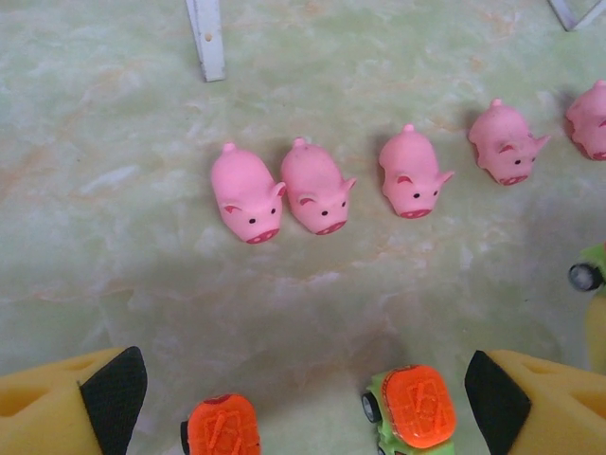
The segment joining the pale green tabletop near column 114, row 142 and the spot at pixel column 176, row 88 has a length of 4.9 cm.
Looking at the spot at pixel column 112, row 115 and the spot at pixel column 63, row 376, what sits nearer the lens is the spot at pixel column 63, row 376.
Given the pale green tabletop near column 114, row 142 and the spot at pixel column 118, row 429, the farther one from the lens is the pale green tabletop near column 114, row 142.
Straight-line distance, the spot at pixel column 118, row 429 to the spot at pixel column 202, row 120: 16.7 cm.
Of the spot at pixel column 508, row 346 and the spot at pixel column 100, row 431, the one nearer the lens is the spot at pixel column 100, row 431.
The actual distance between the spot at pixel column 100, row 431 and the spot at pixel column 112, row 115 is close to 17.7 cm.
Relative to the camera, the spot at pixel column 202, row 120 sits at a depth of 21.4 cm.
